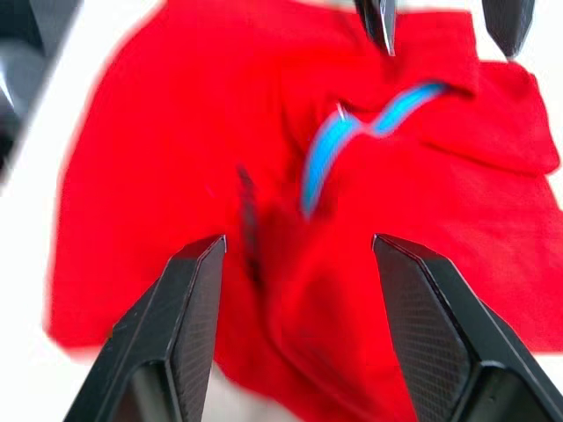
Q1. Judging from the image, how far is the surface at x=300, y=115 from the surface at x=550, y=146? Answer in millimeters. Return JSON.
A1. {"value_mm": 145}

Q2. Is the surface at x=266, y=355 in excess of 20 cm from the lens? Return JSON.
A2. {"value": false}

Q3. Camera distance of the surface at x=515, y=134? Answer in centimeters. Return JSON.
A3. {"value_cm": 18.9}

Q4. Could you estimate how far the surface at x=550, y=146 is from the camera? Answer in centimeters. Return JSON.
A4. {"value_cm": 19.1}

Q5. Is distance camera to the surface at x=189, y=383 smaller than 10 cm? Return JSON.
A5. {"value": true}

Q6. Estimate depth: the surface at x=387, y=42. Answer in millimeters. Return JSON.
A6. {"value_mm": 179}

